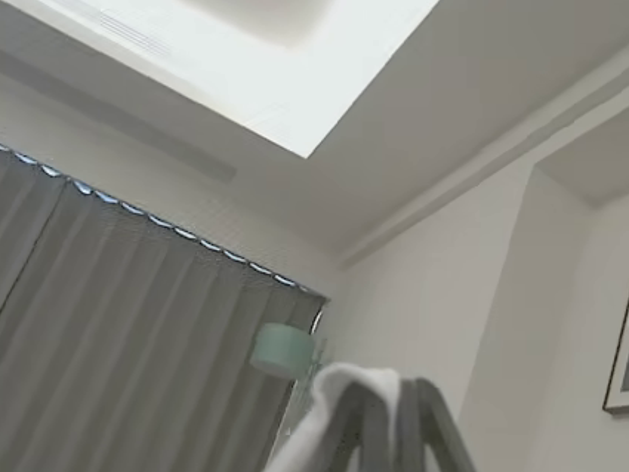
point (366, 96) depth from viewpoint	288 centimetres
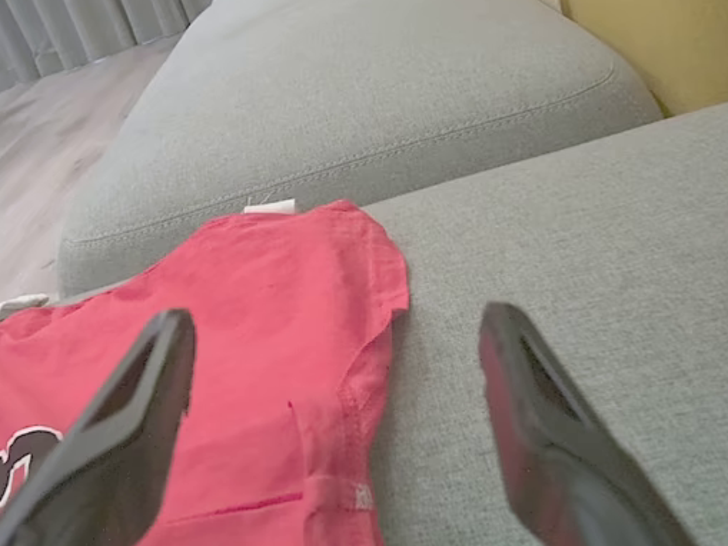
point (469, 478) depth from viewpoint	21 centimetres
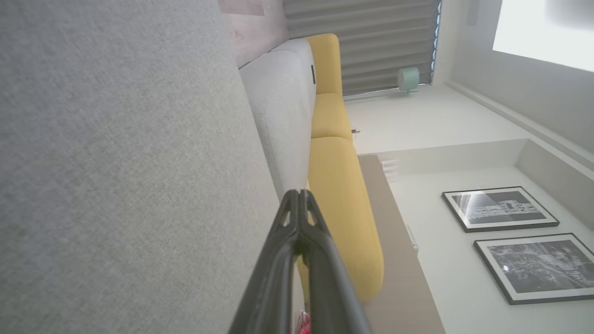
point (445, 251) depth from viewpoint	142 centimetres
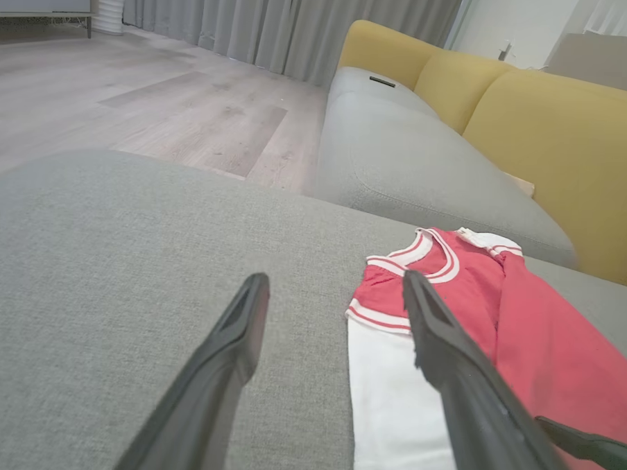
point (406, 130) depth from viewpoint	101 centimetres
